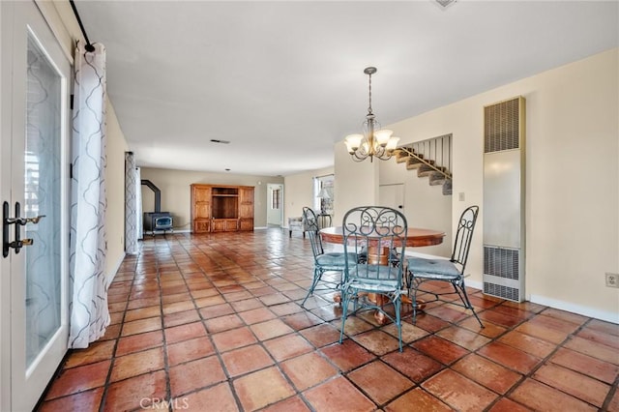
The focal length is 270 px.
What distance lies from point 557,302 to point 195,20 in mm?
4060

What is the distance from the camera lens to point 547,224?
2.71 meters

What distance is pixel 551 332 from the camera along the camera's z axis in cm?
211

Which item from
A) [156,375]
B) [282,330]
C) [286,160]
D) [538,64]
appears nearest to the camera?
[156,375]

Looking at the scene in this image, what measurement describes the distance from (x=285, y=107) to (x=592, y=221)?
353 centimetres

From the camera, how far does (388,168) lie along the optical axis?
629cm

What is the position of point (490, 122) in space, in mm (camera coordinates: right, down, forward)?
(2074, -957, 3057)

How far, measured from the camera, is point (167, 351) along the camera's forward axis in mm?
1801

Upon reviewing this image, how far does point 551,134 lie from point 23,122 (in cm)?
401

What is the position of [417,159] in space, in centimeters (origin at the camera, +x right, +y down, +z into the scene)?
(227, -99, 562)

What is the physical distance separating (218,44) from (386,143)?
1852 mm

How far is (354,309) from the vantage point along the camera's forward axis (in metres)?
2.42

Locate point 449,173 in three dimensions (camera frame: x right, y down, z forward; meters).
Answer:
(2.78, -0.64, 5.31)

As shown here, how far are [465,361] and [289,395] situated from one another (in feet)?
3.72

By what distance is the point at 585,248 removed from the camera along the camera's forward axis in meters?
2.48

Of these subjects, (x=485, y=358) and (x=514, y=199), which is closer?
(x=485, y=358)

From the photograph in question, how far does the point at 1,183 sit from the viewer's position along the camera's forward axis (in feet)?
3.34

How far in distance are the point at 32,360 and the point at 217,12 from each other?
7.56 feet

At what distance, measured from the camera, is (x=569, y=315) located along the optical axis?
7.98 ft

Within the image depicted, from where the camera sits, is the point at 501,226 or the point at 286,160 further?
the point at 286,160

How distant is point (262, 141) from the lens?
566cm

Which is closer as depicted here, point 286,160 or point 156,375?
point 156,375

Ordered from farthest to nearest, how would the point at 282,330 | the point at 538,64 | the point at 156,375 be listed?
1. the point at 538,64
2. the point at 282,330
3. the point at 156,375
